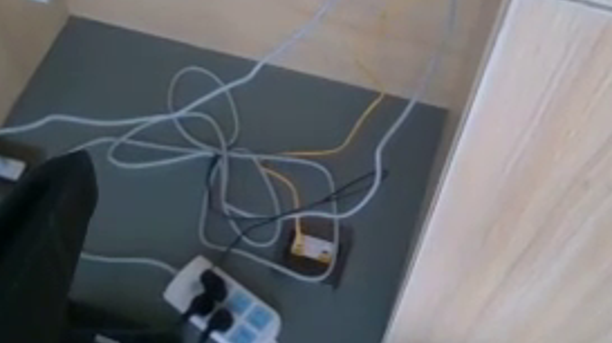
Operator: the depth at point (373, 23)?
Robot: Roughly 111.8 centimeters.
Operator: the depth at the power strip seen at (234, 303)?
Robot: Roughly 106.9 centimeters.
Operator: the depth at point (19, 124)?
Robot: Roughly 120.8 centimeters.
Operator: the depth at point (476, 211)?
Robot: Roughly 62.7 centimeters.
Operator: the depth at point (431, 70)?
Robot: Roughly 116.0 centimeters.
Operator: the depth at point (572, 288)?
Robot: Roughly 68.7 centimeters.
